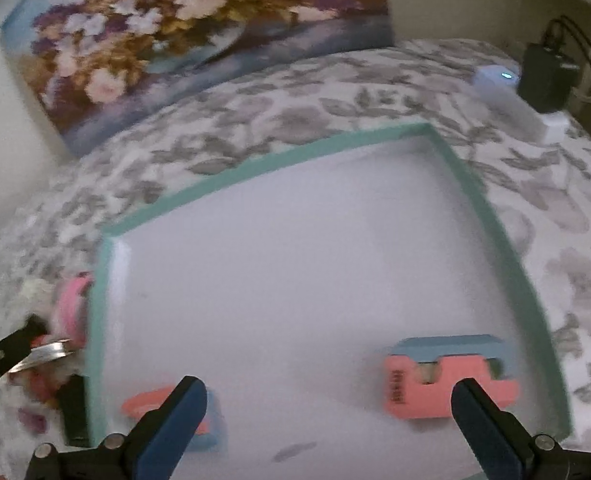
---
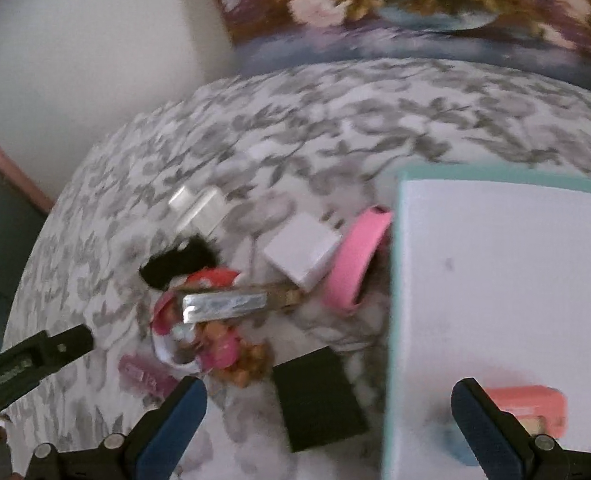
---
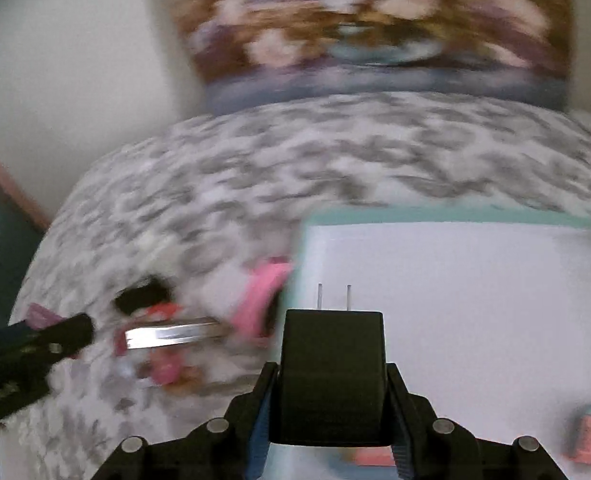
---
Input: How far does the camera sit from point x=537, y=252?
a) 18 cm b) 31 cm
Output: a) 18 cm
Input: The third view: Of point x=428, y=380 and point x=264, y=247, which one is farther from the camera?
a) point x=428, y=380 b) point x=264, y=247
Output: b) point x=264, y=247
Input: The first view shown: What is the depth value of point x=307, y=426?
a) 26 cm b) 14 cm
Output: b) 14 cm
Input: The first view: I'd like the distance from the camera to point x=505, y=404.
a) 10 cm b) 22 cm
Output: a) 10 cm
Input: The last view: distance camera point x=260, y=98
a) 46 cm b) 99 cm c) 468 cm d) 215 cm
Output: a) 46 cm
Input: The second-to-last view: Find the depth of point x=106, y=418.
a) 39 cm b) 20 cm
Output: b) 20 cm
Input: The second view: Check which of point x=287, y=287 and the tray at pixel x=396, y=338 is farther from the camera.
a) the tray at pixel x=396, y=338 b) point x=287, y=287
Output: b) point x=287, y=287
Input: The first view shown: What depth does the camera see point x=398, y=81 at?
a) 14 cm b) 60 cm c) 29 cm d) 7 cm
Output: c) 29 cm
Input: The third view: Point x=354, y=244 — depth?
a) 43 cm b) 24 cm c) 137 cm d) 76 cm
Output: b) 24 cm
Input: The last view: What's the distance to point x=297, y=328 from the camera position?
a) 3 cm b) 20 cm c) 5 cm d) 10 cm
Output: d) 10 cm
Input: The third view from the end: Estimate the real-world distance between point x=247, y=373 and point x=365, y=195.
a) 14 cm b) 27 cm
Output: a) 14 cm
